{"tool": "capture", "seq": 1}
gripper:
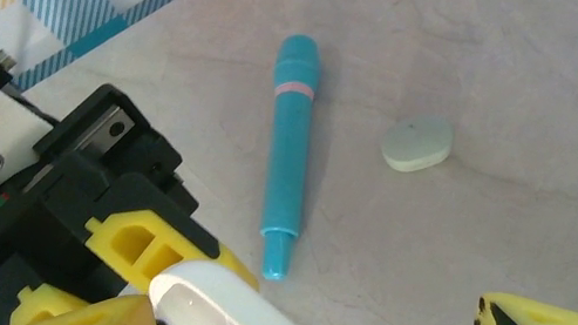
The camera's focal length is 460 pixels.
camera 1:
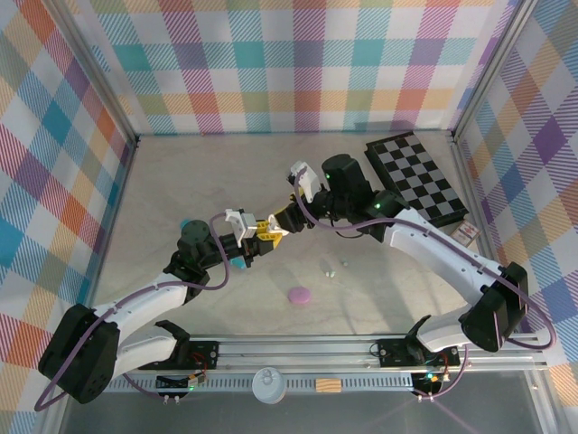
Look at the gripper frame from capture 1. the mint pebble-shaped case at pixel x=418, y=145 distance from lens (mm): 378
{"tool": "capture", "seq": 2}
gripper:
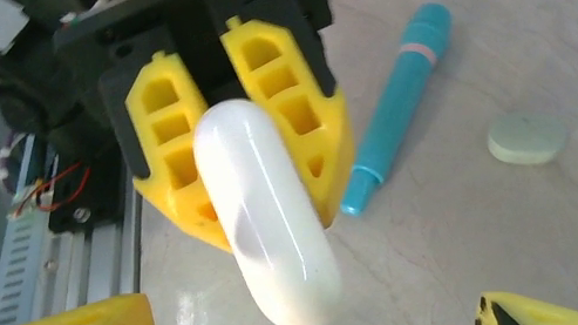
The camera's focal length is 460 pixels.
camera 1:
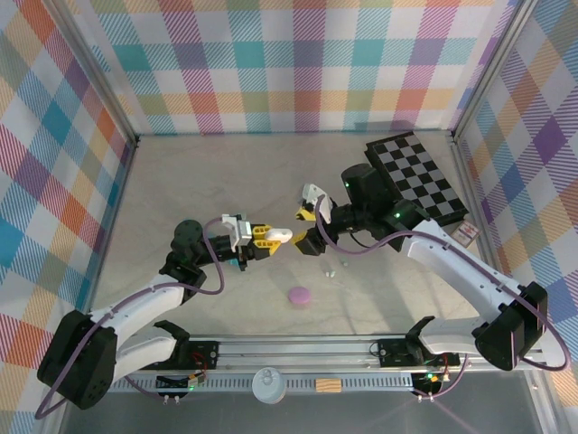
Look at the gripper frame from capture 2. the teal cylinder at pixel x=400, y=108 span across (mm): 34
